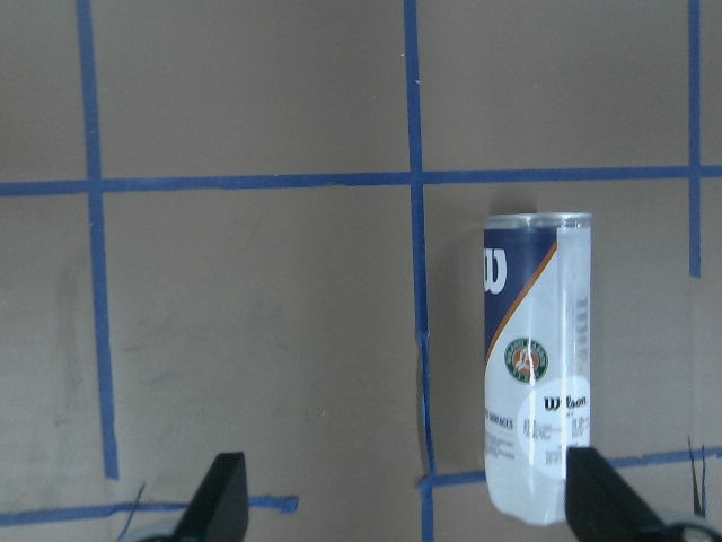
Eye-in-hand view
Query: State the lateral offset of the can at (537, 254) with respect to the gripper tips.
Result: Right 10.1 centimetres.
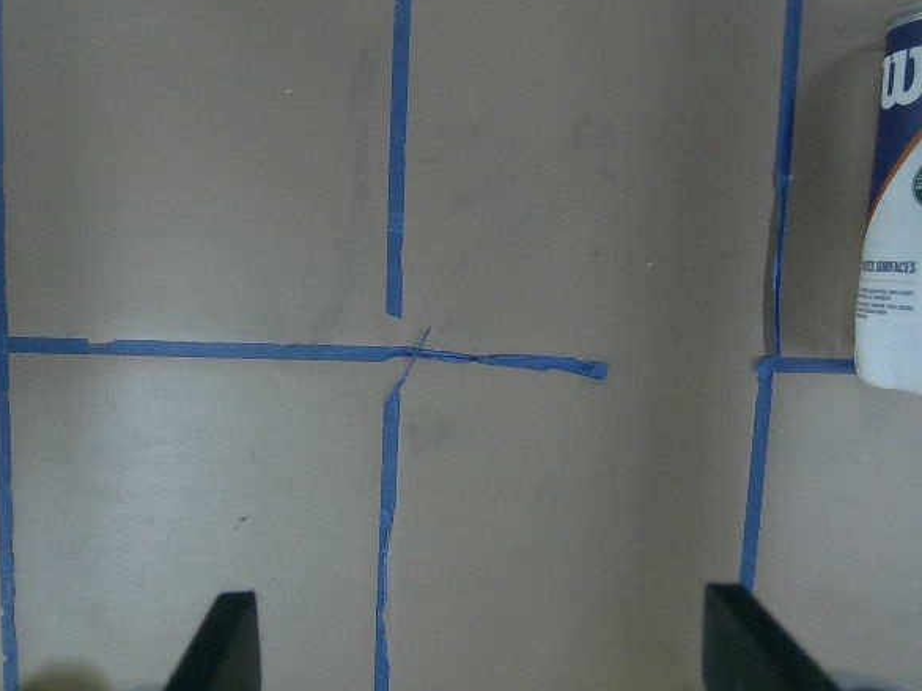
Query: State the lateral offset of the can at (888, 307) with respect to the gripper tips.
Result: Right 24.8 centimetres.
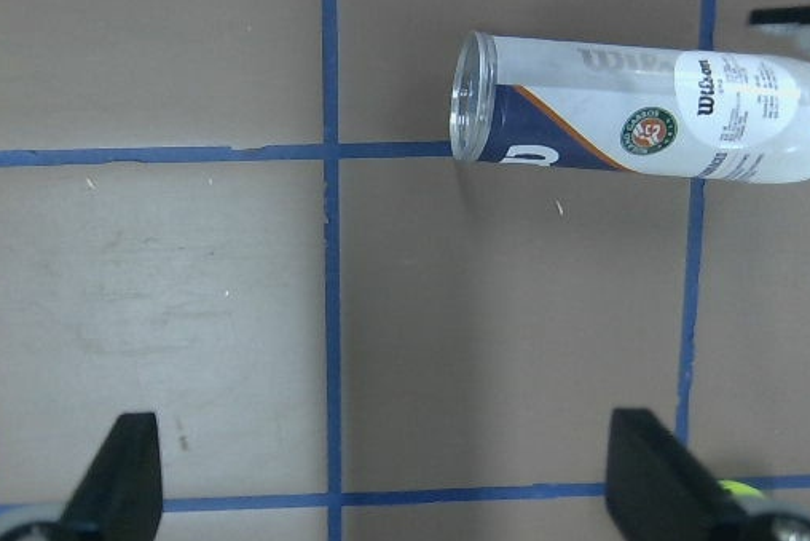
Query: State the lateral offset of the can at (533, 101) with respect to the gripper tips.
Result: Right 9.3 centimetres.
